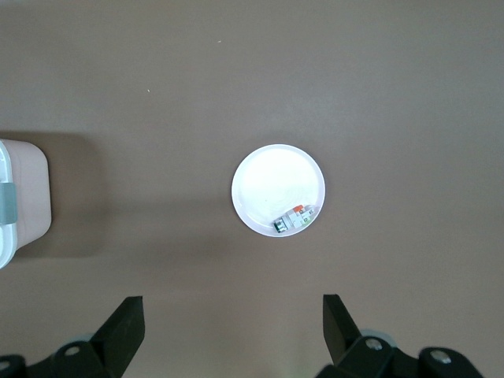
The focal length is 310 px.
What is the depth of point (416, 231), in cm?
63.2
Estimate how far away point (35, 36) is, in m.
0.587
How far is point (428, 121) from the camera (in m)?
0.605
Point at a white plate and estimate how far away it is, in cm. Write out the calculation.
Location: (268, 185)
Endpoints: (231, 190), (325, 190)
Size in pixels = 325 - 231 = 94 px
Physical size ≈ 18.7 cm
Distance from the camera = focal length · physical size / size in pixels = 310 · 18.7 / 94 = 61.7 cm
